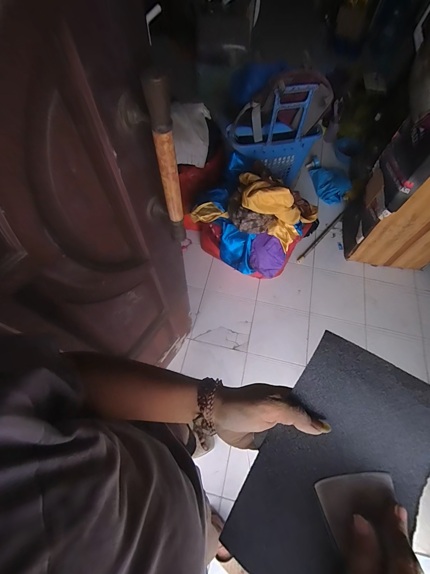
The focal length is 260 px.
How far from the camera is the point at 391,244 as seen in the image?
142.0 cm

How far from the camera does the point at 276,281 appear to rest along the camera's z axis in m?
1.490

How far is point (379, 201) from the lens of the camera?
1304mm

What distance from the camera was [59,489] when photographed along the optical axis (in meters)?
0.180

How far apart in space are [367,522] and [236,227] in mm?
1018

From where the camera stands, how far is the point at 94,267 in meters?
0.474

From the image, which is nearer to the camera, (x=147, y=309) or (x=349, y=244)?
(x=147, y=309)

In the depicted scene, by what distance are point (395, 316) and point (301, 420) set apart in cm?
152.3

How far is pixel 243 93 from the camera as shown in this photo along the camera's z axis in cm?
119.4

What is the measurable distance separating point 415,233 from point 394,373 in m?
1.412

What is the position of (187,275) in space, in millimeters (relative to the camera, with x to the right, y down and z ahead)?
(-156, -64, 1493)

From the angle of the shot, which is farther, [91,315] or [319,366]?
[91,315]

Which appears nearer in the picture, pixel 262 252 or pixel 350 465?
pixel 350 465

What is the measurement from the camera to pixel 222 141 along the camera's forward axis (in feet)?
4.373

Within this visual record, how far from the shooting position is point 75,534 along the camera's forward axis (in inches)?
6.65

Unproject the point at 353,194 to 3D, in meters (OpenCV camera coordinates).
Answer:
(0.942, -0.627, 1.776)

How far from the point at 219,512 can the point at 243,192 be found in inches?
49.97

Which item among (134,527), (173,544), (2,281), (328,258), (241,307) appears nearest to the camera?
(134,527)

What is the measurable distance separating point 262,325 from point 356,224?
31.85 inches

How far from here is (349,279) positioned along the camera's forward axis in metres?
1.524

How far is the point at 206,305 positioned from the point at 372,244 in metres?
0.976

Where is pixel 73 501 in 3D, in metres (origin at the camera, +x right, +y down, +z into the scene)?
(-0.098, 0.148, 0.181)

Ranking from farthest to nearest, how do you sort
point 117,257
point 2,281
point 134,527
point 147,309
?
point 147,309
point 117,257
point 2,281
point 134,527
